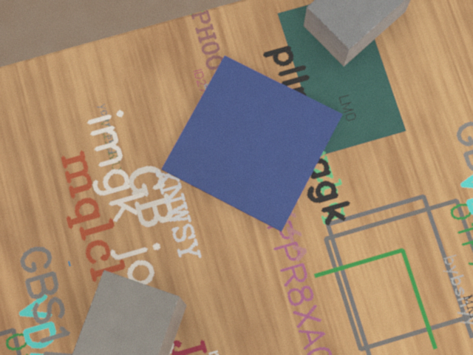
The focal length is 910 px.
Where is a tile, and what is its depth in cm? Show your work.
Position in the image: (252, 143)
Endpoints: (193, 111), (311, 172)
Apparent size = √((311 − 193)² + (172 − 111)²) = 133 px
Physical size ≈ 7.8 cm
Distance = focal length × physical size ÷ apparent size = 910 × 7.8 ÷ 133 = 53.4 cm
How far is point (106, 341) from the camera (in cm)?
44.8
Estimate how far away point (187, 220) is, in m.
0.521
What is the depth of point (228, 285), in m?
0.513
